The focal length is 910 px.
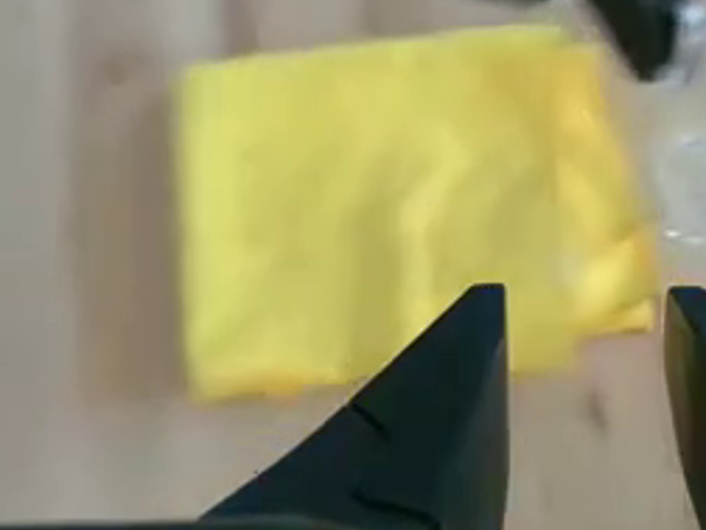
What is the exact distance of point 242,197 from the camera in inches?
16.31

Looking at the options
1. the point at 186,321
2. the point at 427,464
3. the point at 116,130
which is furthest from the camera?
the point at 116,130

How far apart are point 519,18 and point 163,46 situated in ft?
0.58

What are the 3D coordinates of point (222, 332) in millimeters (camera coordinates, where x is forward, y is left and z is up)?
(397, 51, -27)

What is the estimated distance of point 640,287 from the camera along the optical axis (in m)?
0.42

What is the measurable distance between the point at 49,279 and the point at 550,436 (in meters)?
0.22

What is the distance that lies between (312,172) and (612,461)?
0.613ft

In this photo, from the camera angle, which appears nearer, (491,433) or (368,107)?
(491,433)

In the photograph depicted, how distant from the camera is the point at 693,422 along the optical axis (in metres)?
0.09

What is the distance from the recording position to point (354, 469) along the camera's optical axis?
0.07 meters

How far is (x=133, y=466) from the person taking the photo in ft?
1.29

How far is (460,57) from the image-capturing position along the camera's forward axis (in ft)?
1.41

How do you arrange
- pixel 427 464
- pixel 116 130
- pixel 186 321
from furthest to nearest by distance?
pixel 116 130
pixel 186 321
pixel 427 464

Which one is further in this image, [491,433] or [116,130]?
[116,130]

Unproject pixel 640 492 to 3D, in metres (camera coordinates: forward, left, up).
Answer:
(0.402, -0.128, -0.102)

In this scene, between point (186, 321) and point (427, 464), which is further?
point (186, 321)

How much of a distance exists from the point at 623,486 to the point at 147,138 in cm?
26.4

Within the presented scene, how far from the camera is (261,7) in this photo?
0.45 meters

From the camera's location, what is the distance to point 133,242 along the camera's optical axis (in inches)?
16.42

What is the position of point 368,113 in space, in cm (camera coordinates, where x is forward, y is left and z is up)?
(42.6, -0.8, 7.1)

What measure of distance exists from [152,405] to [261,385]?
0.148ft

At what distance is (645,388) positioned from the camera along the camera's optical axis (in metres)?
0.41

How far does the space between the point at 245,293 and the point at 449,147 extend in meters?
0.11
